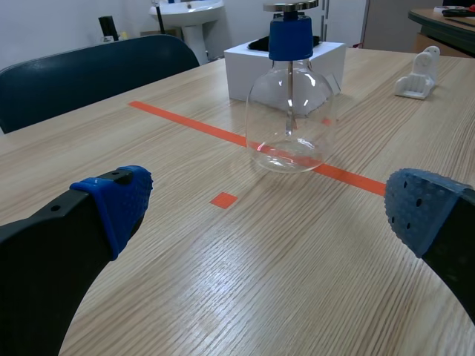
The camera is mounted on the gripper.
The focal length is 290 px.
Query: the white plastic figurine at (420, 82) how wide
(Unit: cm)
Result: 4.2 centimeters
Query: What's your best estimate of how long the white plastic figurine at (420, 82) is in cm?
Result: 8.7 centimeters
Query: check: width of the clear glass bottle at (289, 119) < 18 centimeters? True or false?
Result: true
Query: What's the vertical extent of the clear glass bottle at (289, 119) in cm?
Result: 10.3 centimeters
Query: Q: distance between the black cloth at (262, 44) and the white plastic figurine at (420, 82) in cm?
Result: 25.2 centimeters
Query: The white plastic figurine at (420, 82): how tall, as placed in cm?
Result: 5.7 centimeters
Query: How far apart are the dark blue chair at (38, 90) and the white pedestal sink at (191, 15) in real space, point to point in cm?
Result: 193.8 centimeters
